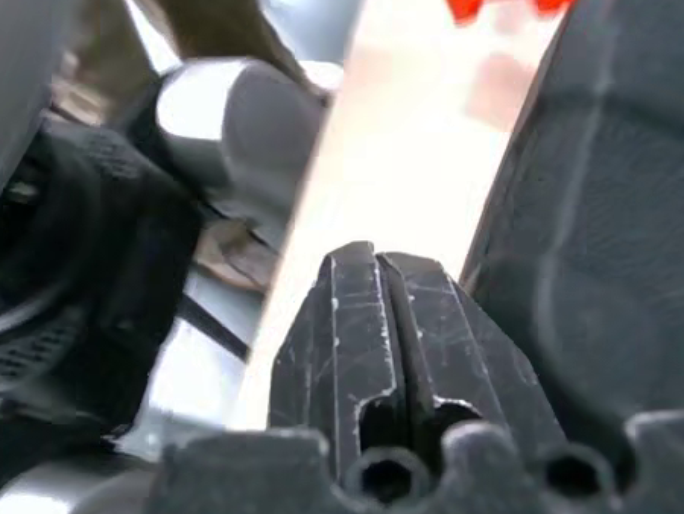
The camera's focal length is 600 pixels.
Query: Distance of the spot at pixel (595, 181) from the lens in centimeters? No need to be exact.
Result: ~11 centimetres
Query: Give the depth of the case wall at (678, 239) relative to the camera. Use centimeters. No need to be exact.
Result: ~10 centimetres
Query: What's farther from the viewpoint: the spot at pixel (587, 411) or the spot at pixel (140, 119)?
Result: The spot at pixel (140, 119)
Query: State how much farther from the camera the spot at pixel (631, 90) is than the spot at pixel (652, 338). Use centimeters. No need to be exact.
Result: ~2 centimetres
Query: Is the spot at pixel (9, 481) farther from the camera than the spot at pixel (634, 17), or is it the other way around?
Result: The spot at pixel (9, 481)
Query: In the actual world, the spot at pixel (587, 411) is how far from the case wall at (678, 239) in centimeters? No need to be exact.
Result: ~4 centimetres
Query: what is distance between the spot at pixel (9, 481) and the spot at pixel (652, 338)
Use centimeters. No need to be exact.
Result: ~24 centimetres
